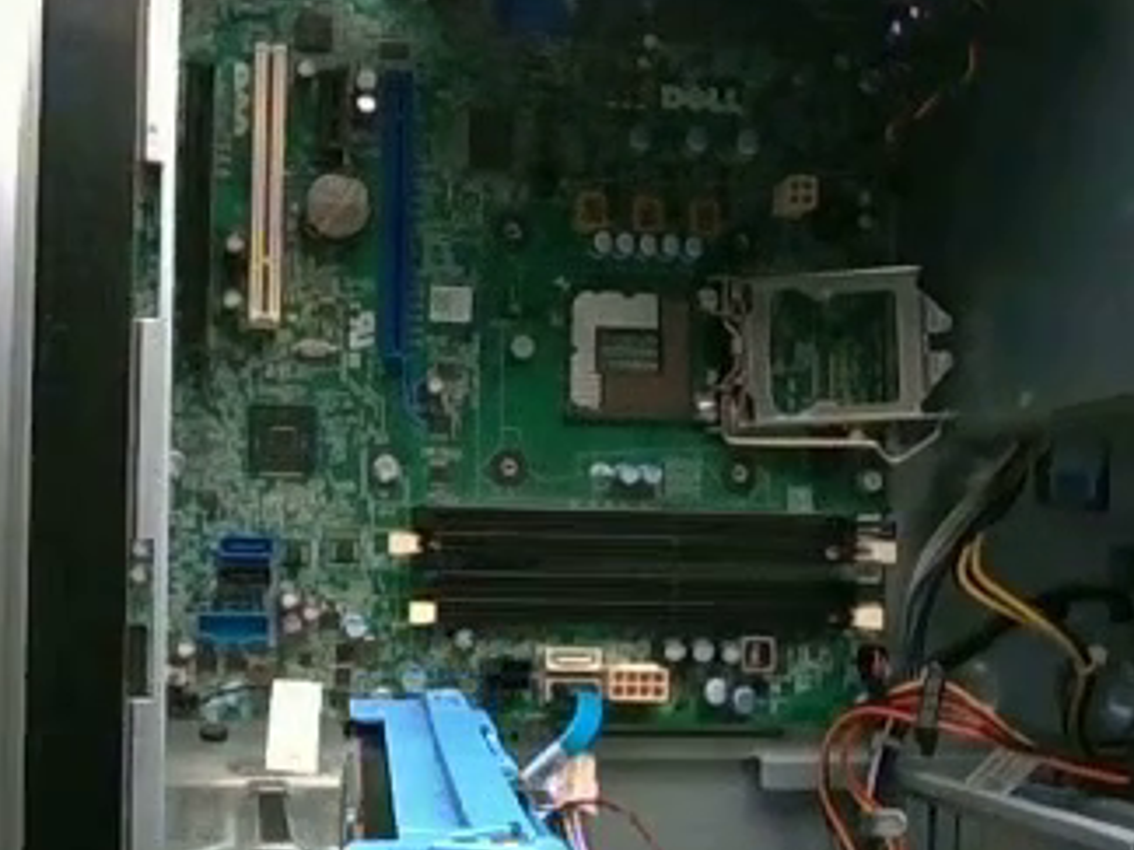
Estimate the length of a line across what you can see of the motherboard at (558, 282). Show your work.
True size ≈ 22.5 cm
Opposite edges: (539, 710), (571, 4)
Size in the image = √((571 − 539)² + (710 − 4)²) = 707 px
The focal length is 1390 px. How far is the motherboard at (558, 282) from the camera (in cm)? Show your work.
Distance = focal length × true size / size in the image = 1390 × 22.5 / 707 = 44.2 cm
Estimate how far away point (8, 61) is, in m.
0.443
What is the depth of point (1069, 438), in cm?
43.7
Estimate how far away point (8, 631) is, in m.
0.439
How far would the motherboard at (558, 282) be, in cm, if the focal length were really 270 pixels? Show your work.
Distance = focal length × true size / size in the image = 270 × 22.5 / 707 = 8.6 cm
